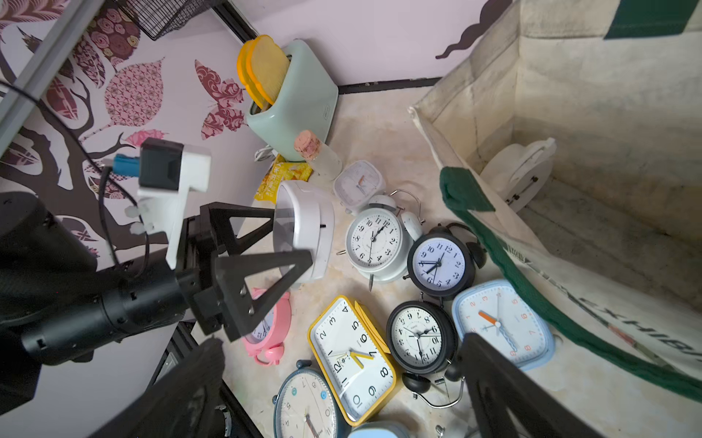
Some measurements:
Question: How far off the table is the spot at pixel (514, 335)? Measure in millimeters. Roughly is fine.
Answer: ~27 millimetres.

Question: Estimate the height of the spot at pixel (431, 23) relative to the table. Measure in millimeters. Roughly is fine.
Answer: ~90 millimetres.

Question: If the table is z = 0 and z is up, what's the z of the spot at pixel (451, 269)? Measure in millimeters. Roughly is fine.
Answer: ~30 millimetres.

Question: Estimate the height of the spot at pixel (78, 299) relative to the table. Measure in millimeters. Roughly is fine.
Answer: ~339 millimetres.

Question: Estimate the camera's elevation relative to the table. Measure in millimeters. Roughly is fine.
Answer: ~403 millimetres.

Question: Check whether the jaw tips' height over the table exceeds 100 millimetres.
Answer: Yes.

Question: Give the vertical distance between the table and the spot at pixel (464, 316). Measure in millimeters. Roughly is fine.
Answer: ~28 millimetres.

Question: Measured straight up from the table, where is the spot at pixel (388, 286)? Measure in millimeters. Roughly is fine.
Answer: ~0 millimetres.

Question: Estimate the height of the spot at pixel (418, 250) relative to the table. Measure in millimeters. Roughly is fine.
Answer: ~35 millimetres.

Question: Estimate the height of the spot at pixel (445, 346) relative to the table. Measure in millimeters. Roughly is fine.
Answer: ~50 millimetres.

